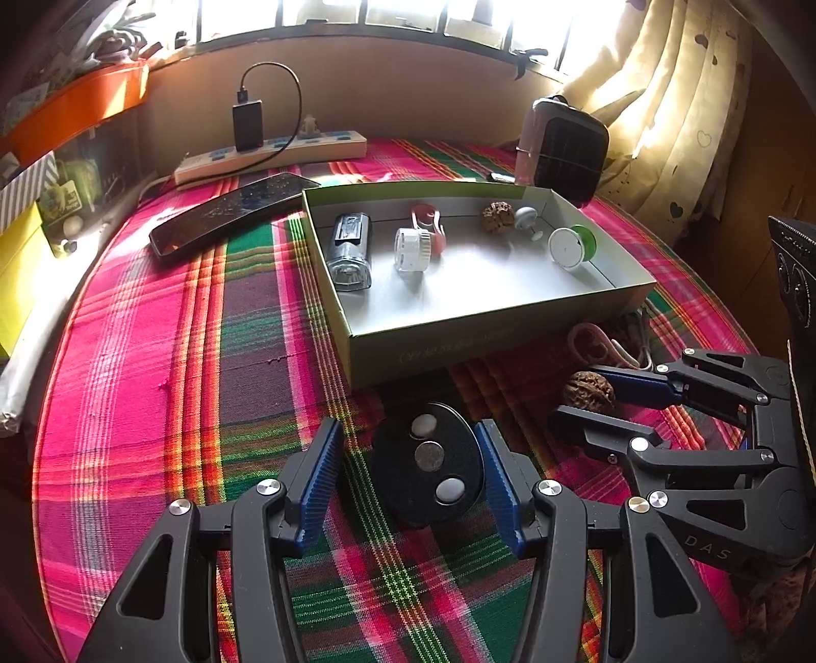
Input: Which side should I shove the phone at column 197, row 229 from, left or right, so it slides out of the frame across the more distant side edge?
Output: left
Input: Which way could the black round disc slide in the image and risk hitting the phone, left or right?
Output: left
Input: If someone said the power strip is farther from the camera than the white cap at column 412, row 245, would they be right or wrong?
Output: right
